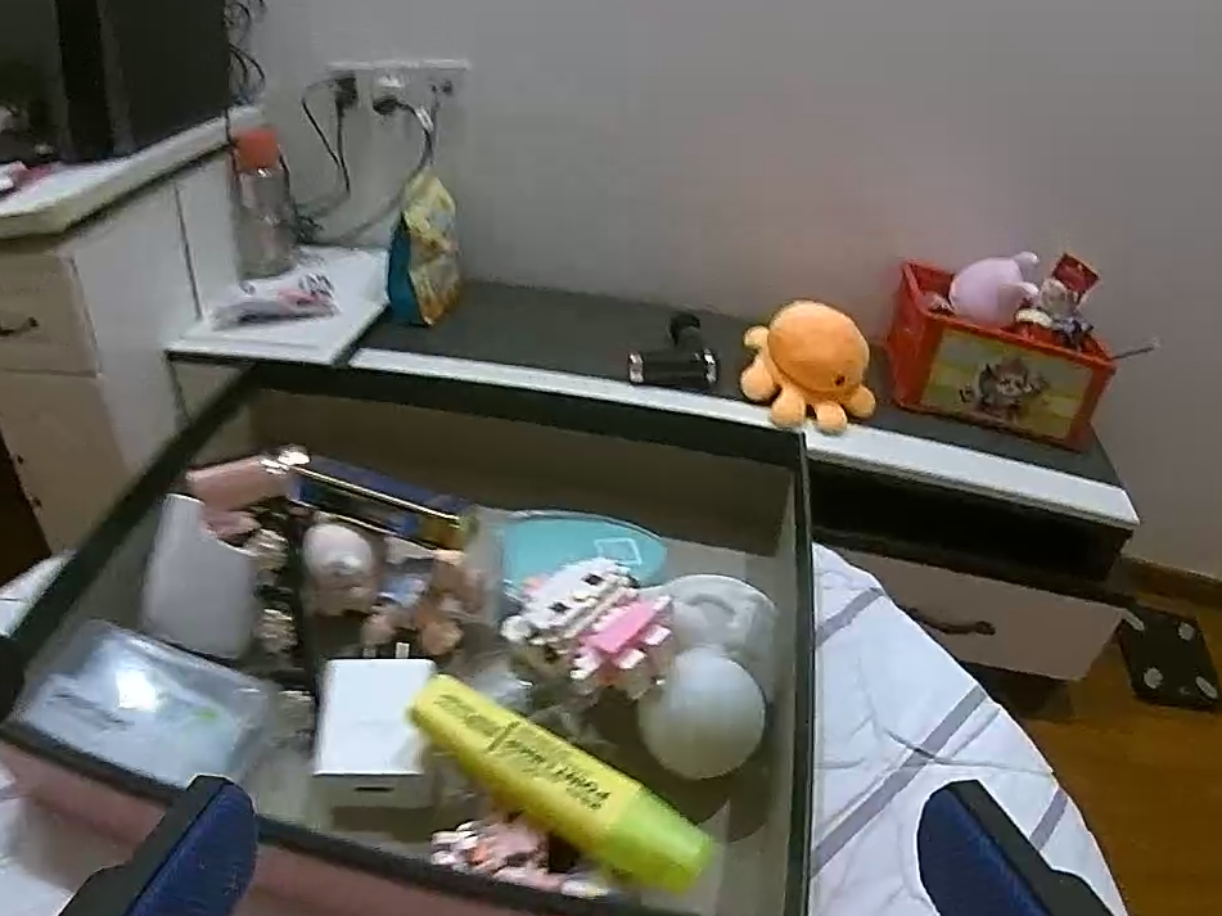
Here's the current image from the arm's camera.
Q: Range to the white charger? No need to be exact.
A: ~254mm.
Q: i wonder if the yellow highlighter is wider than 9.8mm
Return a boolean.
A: True
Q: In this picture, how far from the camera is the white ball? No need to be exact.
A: ~241mm.
